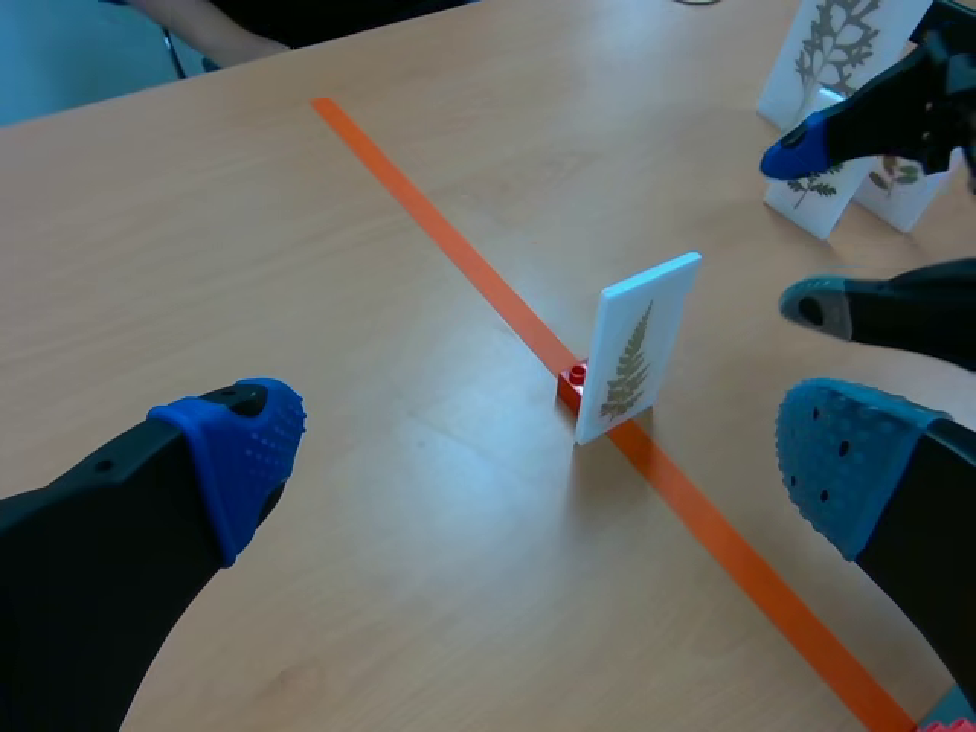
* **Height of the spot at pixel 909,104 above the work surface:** 13.1cm
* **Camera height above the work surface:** 29.3cm
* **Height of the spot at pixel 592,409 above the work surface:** 3.1cm
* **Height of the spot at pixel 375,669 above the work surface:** 0.0cm
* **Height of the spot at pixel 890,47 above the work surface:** 8.5cm
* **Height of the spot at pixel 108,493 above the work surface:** 22.4cm
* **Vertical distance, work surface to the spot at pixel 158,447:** 21.9cm
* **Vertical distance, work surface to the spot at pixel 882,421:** 22.3cm
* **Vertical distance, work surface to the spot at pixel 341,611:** 0.0cm
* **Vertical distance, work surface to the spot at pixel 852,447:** 21.6cm
